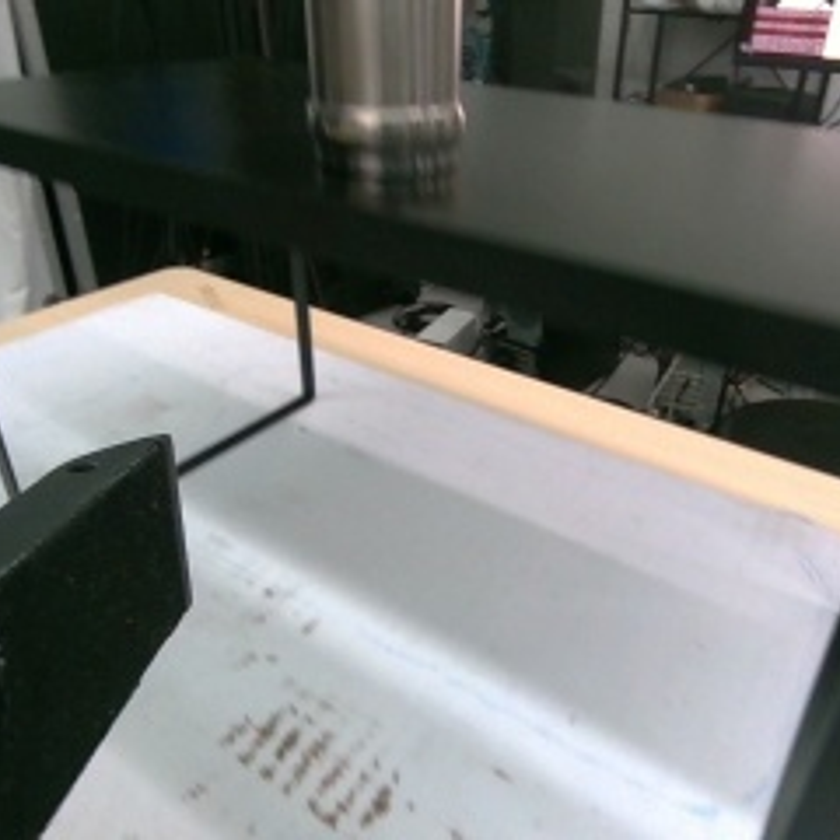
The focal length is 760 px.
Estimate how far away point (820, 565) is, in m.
0.40
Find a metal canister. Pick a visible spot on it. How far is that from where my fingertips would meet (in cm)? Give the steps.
Where the fingertips would meet: at (535, 462), depth: about 11.2 cm
Metal canister: at (386, 113), depth: about 18.9 cm
Ahead = object depth - fingertip depth = 18.9 - 11.2 = 7.7 cm
Right of the fingertips: about -3.1 cm
Down from the fingertips: about -8.2 cm
Distance = sqrt(ahead^2 + right^2 + down^2) = sqrt(7.7^2 + (-3.1)^2 + (-8.2)^2) = 11.7 cm
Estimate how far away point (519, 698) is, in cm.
32.1
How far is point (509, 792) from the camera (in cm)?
28.4
